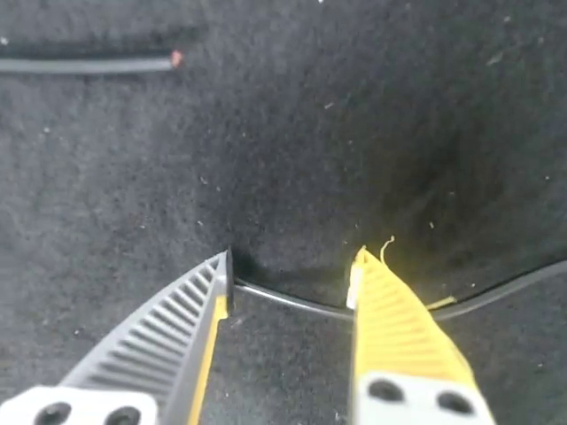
- the spot at pixel (440,158) distance from lens (centimetres): 10.8
- camera depth of the spot at pixel (306,304) (centimetres): 12.8
- straight-line distance the spot at pixel (399,54) to the spot at pixel (210,390) (centimetres): 12.5
- the spot at pixel (229,164) observed depth (centimetres): 10.8
- the spot at pixel (399,54) distance from viewpoint (centimetres): 9.8
- est. distance the spot at pixel (306,304) to the spot at pixel (373,337) (centimetres): 3.9
